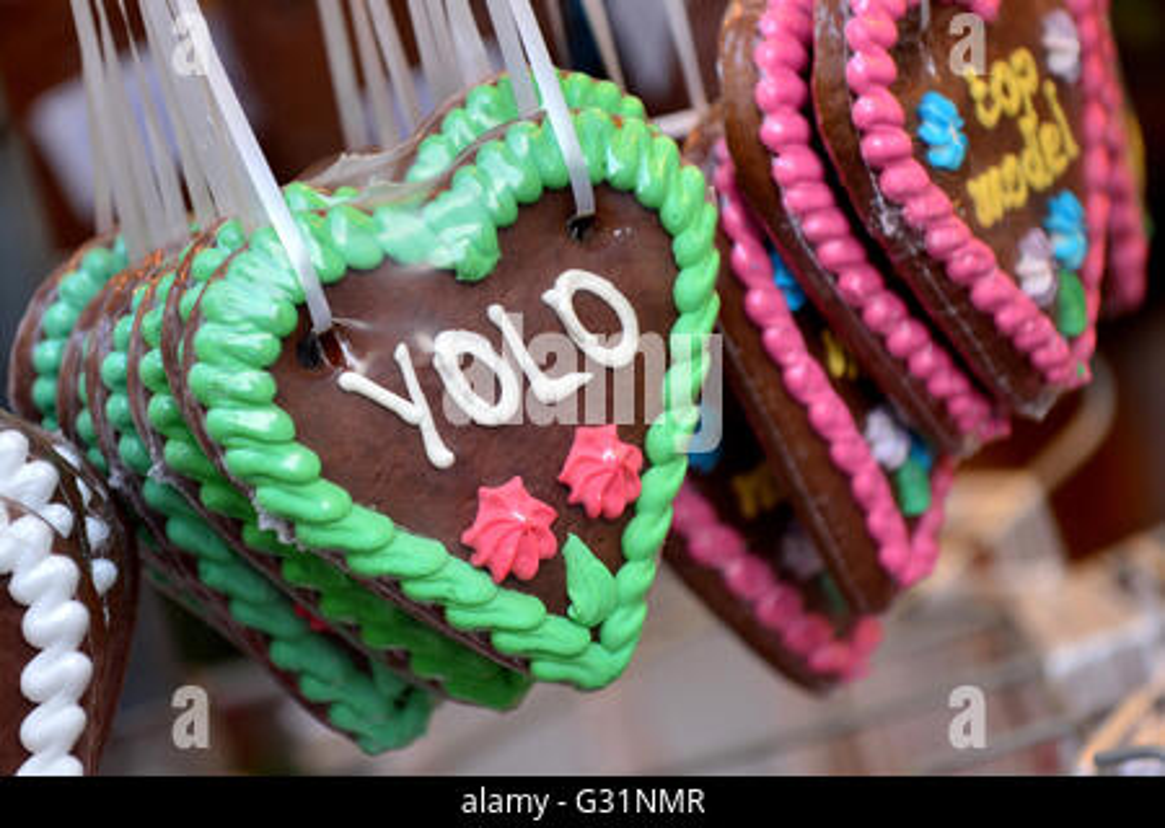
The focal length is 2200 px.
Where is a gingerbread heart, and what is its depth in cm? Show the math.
Position in the image: (407, 353)
Edges: (335, 565), (671, 146)
Apparent size = √((671 − 335)² + (565 − 146)²) = 537 px
Actual size ≈ 15.0 cm
Distance from the camera = focal length × actual size / apparent size = 2200 × 15.0 / 537 = 61.5 cm
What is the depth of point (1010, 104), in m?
0.73
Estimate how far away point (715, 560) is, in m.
0.76
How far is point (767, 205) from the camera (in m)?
0.69
